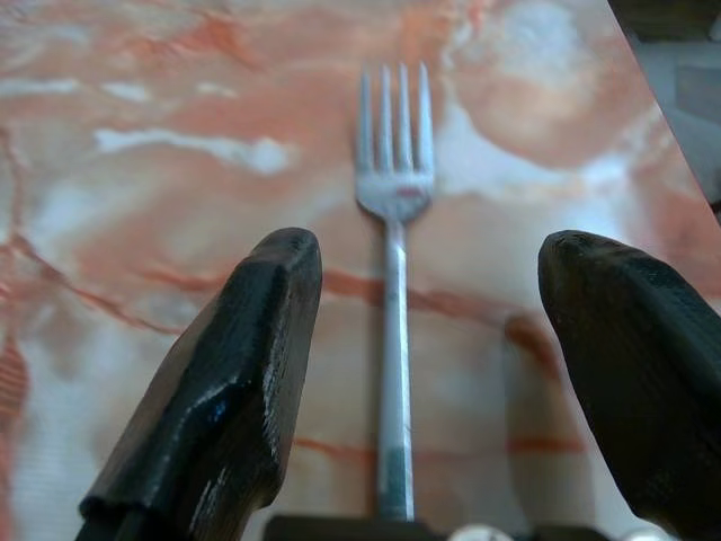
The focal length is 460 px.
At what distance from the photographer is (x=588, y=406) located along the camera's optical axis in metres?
0.083

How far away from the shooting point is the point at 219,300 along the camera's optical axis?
69 millimetres

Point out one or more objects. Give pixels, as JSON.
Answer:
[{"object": "slim silver metal fork", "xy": [394, 283]}]

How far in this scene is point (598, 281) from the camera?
0.078 meters

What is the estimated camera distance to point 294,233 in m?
0.091

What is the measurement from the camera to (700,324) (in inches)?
2.39

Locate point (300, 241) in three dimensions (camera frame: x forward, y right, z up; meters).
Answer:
(0.088, -0.011, 0.004)

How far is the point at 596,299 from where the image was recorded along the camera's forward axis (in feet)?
0.255

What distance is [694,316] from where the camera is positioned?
0.062 meters

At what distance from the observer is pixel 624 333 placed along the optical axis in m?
0.069

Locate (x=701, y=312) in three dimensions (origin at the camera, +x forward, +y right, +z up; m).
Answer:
(0.063, 0.048, -0.007)
